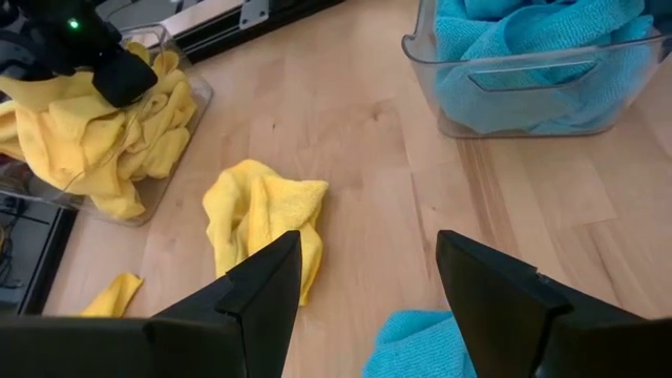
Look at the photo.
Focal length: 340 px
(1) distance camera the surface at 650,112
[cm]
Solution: about 26.3 cm
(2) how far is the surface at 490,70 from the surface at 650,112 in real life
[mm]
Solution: about 150 mm
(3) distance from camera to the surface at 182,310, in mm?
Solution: about 59 mm
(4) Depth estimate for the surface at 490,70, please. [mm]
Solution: about 223 mm
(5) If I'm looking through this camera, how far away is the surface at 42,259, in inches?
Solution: about 17.8 in
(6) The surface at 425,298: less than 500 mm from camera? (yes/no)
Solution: yes
